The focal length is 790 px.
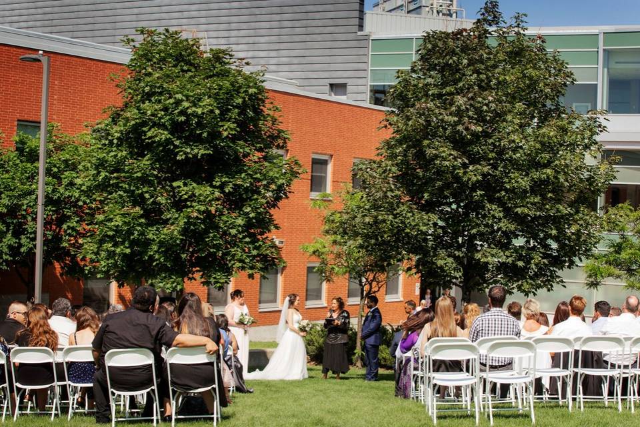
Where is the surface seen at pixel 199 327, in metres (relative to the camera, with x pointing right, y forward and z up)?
(-1.41, 9.20, -1.33)

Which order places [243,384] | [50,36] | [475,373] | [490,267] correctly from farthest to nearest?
[50,36]
[490,267]
[243,384]
[475,373]

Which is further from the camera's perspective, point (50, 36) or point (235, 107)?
point (50, 36)

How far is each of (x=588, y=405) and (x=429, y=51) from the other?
8769mm

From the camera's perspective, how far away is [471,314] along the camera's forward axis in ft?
39.8

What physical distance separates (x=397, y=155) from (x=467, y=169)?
1.81m

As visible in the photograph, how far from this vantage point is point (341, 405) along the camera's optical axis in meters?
10.9

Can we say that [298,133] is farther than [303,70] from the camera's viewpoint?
No

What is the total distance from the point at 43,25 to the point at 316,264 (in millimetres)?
25820

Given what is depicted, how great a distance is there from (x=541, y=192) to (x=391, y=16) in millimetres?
25316

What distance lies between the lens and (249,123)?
17.5 m

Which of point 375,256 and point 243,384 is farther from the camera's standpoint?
point 375,256

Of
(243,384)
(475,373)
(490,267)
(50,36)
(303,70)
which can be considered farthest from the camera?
(303,70)

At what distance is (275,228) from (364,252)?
2.09 meters

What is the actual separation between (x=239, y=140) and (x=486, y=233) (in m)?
5.73

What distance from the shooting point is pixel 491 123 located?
15742 millimetres

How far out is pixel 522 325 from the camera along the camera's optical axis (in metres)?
12.1

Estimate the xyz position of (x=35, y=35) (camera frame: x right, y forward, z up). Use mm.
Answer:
(-9301, 25750, 5820)

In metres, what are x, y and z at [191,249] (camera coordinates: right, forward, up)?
(-2.82, 17.25, -0.79)

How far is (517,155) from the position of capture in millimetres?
15125

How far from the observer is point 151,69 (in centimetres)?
1711

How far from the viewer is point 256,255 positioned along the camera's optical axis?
57.4 ft

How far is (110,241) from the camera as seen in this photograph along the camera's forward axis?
653 inches
